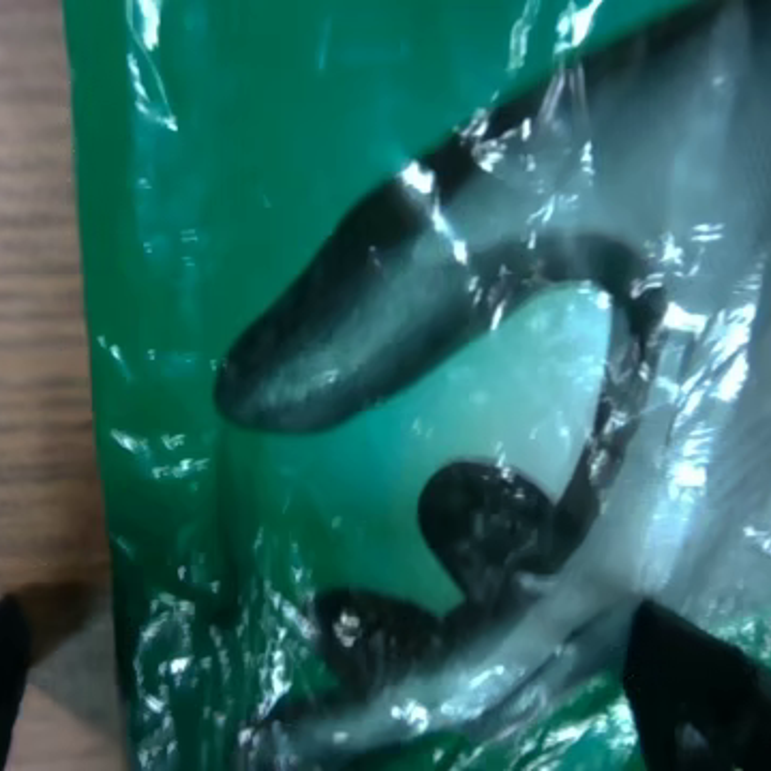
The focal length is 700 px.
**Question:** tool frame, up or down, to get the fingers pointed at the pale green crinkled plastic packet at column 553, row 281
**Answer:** Go up.

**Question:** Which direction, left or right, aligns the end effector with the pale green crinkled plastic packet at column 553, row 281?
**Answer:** Right, I think.

